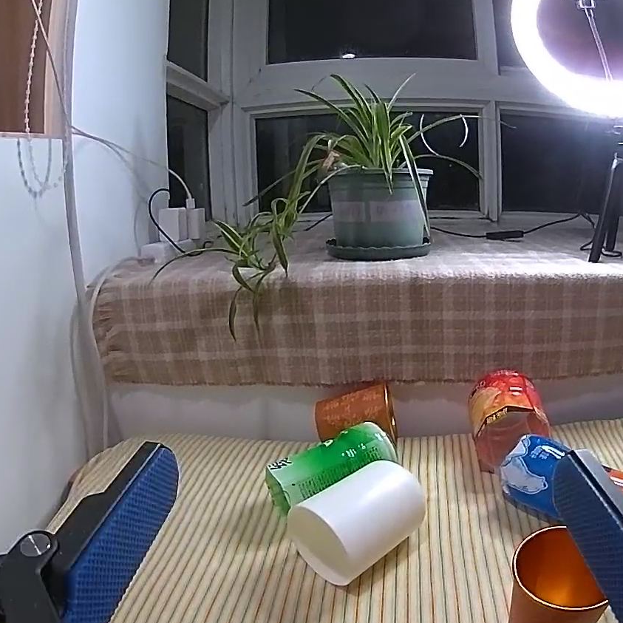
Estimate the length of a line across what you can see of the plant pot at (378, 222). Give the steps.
Real size: about 12.4 cm
Edges: (332, 214), (425, 214)
Size in the image = 425 - 332 = 93 px
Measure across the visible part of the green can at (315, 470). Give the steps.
Real size: about 11.9 cm
Edges: (269, 493), (388, 437)
Size in the image = sqrt((388 - 269)^2 + (493 - 437)^2) = 132 px
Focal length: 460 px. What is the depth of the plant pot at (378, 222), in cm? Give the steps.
Distance = focal length * real size / size in the image = 460 * 12.4 / 93 = 61.3 cm
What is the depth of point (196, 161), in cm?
106.0
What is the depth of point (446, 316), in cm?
50.0
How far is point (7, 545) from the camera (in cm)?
32.3
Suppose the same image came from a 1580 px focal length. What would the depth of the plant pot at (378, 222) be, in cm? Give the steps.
Distance = focal length * real size / size in the image = 1580 * 12.4 / 93 = 210.7 cm
